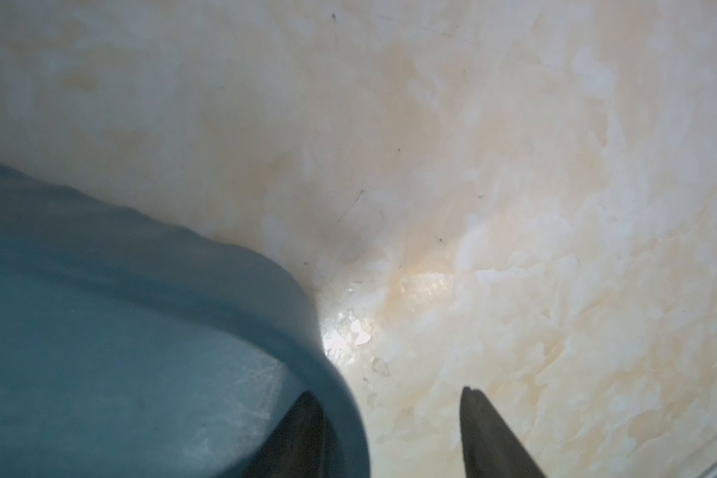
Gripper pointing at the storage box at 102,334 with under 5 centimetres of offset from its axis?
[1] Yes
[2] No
2
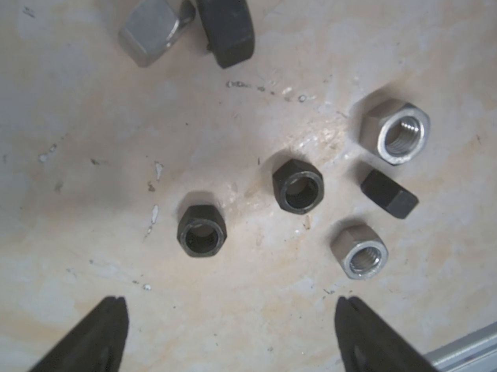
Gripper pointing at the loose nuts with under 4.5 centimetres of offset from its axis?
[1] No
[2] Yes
1
